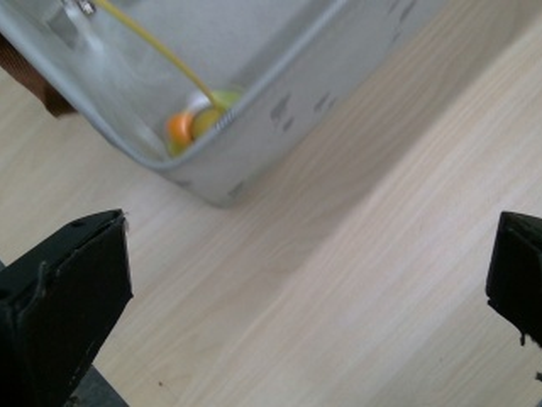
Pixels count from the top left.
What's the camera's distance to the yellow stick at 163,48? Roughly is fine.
about 368 mm
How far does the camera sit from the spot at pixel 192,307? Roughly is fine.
about 341 mm
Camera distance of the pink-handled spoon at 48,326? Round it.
not in this picture
